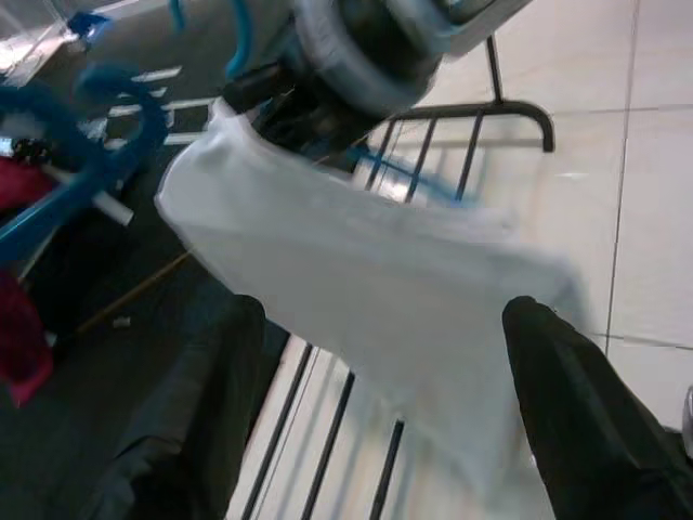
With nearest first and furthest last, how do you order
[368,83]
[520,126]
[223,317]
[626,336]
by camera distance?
[223,317], [368,83], [626,336], [520,126]

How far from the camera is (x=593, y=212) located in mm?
878

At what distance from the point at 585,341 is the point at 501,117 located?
112.6 centimetres

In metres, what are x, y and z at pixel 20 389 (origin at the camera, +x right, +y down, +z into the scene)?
(-0.909, 0.352, 1.197)

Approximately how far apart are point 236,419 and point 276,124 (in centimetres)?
19.8

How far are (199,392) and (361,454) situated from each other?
32.15 inches

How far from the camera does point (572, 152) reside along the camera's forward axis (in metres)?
0.96

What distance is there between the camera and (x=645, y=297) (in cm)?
76.6

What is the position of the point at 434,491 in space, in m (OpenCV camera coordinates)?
(0.140, 0.388, 0.736)

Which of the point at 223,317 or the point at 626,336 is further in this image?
the point at 626,336

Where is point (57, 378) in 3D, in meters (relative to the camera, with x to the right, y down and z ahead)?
(-0.806, 0.323, 1.197)

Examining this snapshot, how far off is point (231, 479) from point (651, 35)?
134.5cm

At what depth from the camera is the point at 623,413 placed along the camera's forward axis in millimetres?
66

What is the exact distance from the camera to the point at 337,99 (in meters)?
0.22

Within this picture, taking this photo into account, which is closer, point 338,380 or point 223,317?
point 223,317

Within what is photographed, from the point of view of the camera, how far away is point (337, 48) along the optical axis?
20.1 centimetres

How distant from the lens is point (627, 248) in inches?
32.23

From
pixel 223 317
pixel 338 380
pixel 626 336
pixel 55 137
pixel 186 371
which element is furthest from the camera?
pixel 338 380

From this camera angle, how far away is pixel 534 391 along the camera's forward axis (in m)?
0.09

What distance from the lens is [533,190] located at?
953 millimetres

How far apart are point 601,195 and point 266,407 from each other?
822 mm

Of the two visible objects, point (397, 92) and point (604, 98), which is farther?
point (604, 98)
